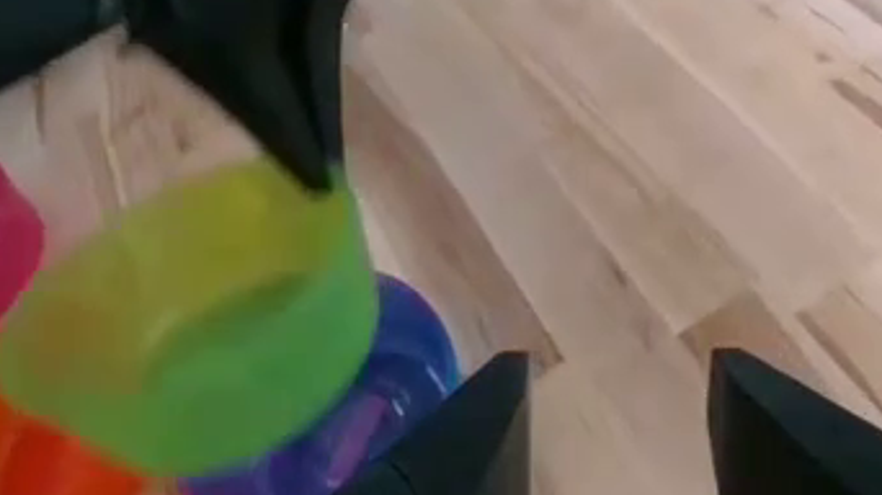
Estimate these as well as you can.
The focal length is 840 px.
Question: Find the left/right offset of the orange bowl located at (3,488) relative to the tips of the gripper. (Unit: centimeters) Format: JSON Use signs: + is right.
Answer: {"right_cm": -27.9}

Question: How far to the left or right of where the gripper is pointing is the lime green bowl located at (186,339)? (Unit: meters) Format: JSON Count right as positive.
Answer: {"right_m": -0.135}

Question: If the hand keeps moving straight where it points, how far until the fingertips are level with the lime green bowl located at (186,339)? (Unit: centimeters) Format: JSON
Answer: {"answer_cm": 16.1}

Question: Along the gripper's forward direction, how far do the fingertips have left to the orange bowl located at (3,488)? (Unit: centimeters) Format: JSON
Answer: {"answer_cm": 24.3}

